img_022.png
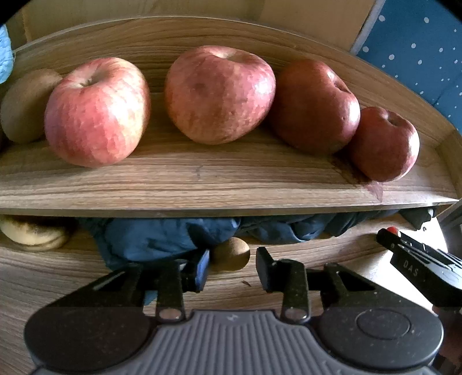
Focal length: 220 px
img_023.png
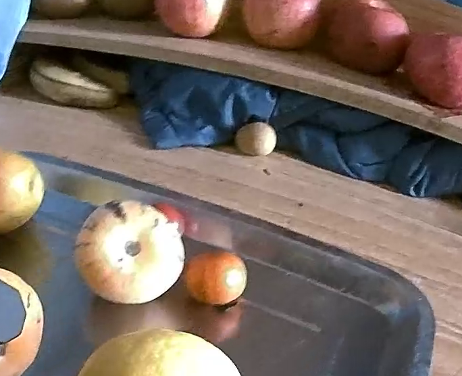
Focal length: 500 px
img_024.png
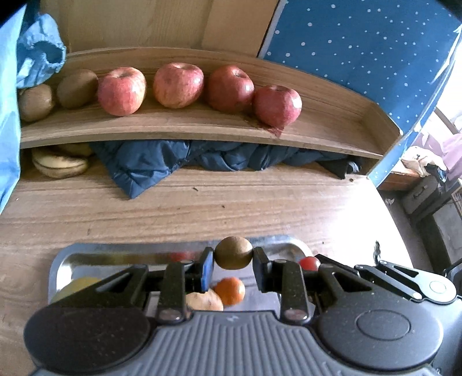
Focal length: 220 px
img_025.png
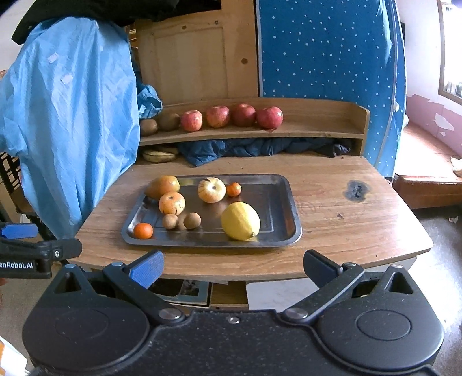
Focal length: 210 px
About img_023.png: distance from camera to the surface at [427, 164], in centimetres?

36.1 centimeters

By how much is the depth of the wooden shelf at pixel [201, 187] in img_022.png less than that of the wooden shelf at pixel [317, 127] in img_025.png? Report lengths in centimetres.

42.7 centimeters

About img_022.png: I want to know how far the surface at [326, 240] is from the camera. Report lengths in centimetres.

19.8 centimeters

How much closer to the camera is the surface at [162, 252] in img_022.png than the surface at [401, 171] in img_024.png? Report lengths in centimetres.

116.7 centimeters

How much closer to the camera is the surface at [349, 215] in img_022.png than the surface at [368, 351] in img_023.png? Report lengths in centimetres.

5.1 centimeters

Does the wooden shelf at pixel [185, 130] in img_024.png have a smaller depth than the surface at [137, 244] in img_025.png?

yes

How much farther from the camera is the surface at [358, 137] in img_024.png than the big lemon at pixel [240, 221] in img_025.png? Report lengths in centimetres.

5.6 centimeters

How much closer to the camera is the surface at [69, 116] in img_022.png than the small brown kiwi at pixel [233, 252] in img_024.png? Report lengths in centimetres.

6.6 centimeters

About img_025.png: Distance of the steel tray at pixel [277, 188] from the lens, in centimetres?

44.3 centimeters

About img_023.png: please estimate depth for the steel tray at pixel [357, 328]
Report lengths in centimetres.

24.6 centimeters

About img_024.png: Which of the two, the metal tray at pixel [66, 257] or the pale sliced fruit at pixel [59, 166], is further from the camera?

the pale sliced fruit

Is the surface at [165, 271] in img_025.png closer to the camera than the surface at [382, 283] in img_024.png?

no

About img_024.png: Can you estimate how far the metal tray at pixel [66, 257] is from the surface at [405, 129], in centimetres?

68.6 centimeters

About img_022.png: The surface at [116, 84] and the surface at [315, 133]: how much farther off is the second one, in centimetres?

4.7 centimeters

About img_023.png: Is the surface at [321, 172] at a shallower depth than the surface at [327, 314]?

no

